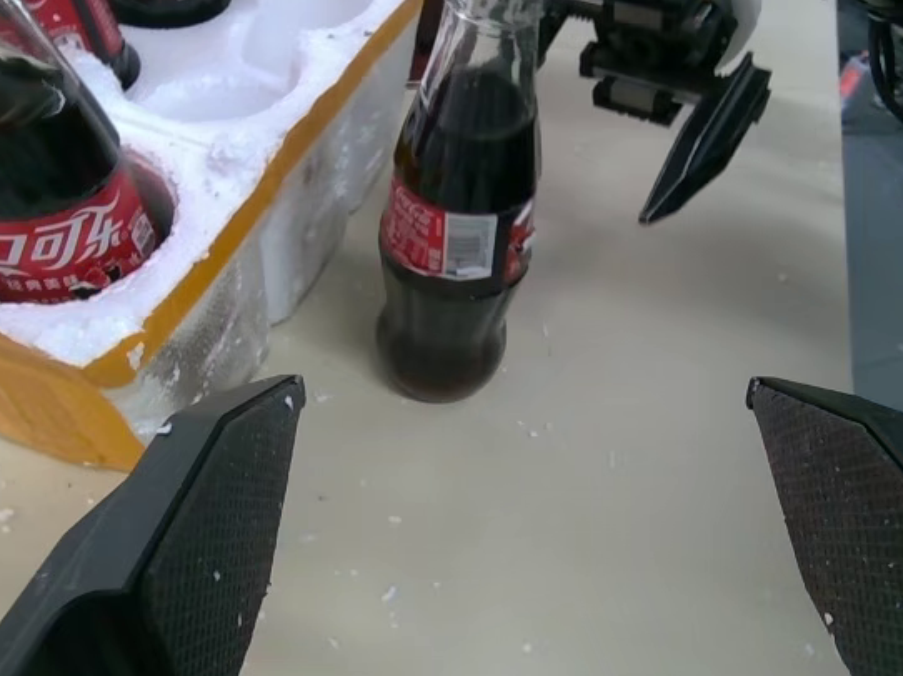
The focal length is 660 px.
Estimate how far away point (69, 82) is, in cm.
16.1
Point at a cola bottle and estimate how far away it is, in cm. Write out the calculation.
Position in the image: (458, 218)
Endpoints: (395, 165), (537, 176)
Apparent size = sqrt((537 - 395)^2 + (176 - 165)^2) = 142 px
Actual size ≈ 4.5 cm
Distance = focal length * actual size / apparent size = 660 * 4.5 / 142 = 20.9 cm
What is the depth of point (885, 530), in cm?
7.0
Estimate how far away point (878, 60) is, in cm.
35.0
